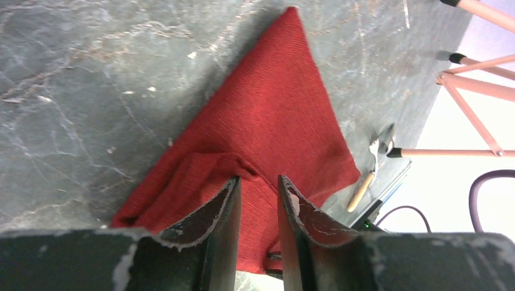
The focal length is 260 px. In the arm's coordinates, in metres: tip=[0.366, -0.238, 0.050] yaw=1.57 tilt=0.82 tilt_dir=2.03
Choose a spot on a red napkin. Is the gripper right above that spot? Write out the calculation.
Red napkin: at (263, 133)
Spot straight below the gripper: (229, 160)
Gap right in the image: about 0.035 m
Gap up in the image: about 0.003 m
Image right, in the arm's axes = (cos(yaw), sin(yaw)) = (cos(1.57), sin(1.57)) = (0.001, 1.000)
Image up, in the arm's axes = (-sin(yaw), cos(yaw)) = (-1.000, 0.001)
Move = gap right * image right + gap up * image up = 0.035 * (0.001, 1.000) + 0.003 * (-1.000, 0.001) = (-0.003, 0.035) m
Goal = tip + move = (0.366, -0.238) + (-0.003, 0.035) = (0.363, -0.203) m
Length of the move = sqrt((-0.003)^2 + 0.035^2) = 0.035 m
Lined up (within 0.02 m)? 0.035 >= 0.02, so no
